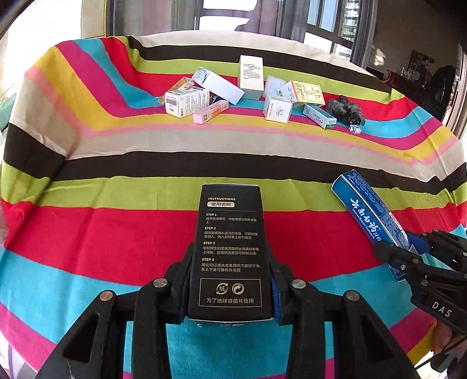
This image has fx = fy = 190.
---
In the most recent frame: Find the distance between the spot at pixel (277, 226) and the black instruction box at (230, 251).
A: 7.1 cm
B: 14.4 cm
A: 7.1 cm
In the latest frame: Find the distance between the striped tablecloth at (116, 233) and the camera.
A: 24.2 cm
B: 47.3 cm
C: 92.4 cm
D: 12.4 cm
D: 12.4 cm
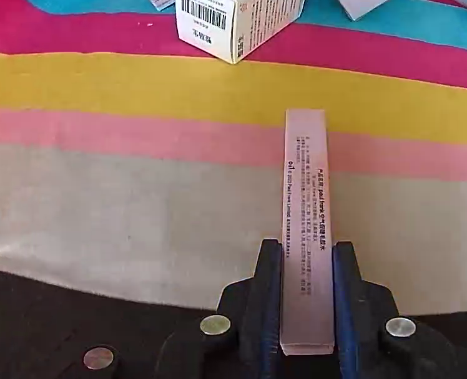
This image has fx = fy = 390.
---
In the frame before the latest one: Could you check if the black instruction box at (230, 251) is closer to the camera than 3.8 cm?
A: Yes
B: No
B: No
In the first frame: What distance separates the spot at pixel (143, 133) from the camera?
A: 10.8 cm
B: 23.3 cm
B: 23.3 cm
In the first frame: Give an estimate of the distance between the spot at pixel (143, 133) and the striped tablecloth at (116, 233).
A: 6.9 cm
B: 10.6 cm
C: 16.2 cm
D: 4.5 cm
C: 16.2 cm
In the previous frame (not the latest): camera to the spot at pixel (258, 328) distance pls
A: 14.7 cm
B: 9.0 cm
B: 9.0 cm
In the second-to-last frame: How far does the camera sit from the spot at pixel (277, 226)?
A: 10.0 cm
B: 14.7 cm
B: 14.7 cm
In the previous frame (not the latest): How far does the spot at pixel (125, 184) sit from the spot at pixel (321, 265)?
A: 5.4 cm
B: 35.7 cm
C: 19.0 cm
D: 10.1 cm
C: 19.0 cm
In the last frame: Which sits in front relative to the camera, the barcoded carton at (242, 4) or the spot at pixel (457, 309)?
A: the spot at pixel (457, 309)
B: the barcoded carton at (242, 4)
A: the spot at pixel (457, 309)
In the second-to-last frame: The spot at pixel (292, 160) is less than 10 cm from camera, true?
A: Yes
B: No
B: No
